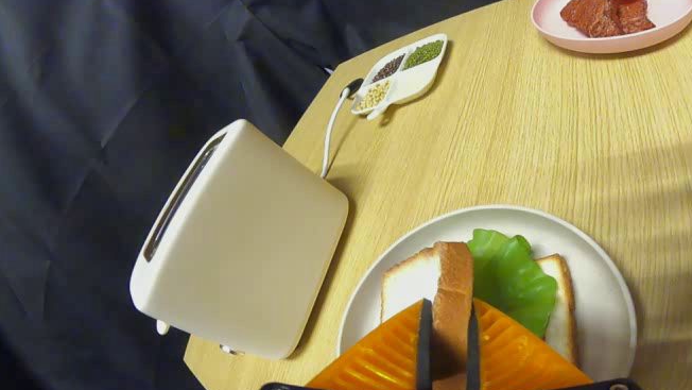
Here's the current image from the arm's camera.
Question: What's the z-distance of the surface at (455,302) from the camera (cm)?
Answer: 13.1 cm

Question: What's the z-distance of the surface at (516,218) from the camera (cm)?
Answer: 20.0 cm

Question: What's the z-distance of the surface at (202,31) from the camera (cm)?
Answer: 92.9 cm

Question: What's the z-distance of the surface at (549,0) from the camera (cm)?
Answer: 32.1 cm

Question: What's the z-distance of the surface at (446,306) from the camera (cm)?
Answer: 13.0 cm

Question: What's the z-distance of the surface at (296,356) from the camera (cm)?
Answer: 31.7 cm

